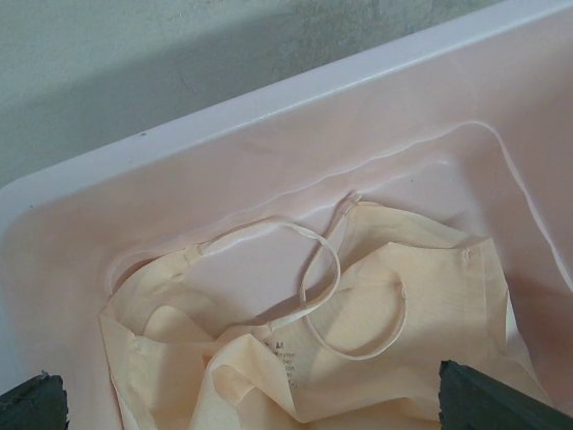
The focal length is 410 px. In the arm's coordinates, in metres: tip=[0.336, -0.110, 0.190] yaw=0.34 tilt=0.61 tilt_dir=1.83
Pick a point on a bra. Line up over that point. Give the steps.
Bra: pixel (377, 310)
Spot straight below the gripper: (237, 347)
Offset right in the image ~ 0.092 m
Offset up in the image ~ 0.020 m
Image right, in the arm's axes = (cos(yaw), sin(yaw)) = (cos(0.34), sin(0.34)) = (0.943, 0.333)
Image up, in the arm's axes = (-sin(yaw), cos(yaw)) = (-0.333, 0.943)
Move = offset right * image right + offset up * image up = 0.092 * (0.943, 0.333) + 0.020 * (-0.333, 0.943) = (0.080, 0.049) m
Target = tip + move = (0.336, -0.110) + (0.080, 0.049) = (0.416, -0.061) m
Distance to move = sqrt(0.080**2 + 0.049**2) = 0.094 m
Lined up before the move (within 0.02 m)? 0.094 >= 0.02, so no
